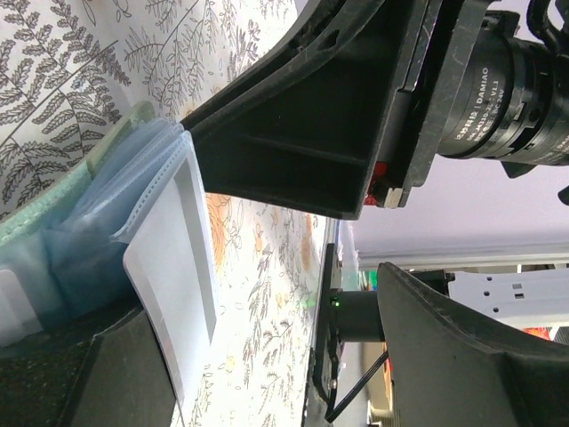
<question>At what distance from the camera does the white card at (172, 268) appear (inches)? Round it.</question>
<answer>Maybe 5 inches.</answer>
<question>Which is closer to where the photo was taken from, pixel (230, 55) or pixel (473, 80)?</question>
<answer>The closer one is pixel (473, 80).</answer>
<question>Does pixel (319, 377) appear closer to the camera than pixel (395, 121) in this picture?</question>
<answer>no</answer>
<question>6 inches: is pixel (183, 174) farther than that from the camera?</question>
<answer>no</answer>
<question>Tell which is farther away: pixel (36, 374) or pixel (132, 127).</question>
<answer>The farther one is pixel (132, 127).</answer>
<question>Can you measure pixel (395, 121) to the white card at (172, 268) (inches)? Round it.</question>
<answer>I get 4 inches.</answer>
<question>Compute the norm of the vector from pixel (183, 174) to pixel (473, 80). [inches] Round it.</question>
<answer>Around 5 inches.</answer>
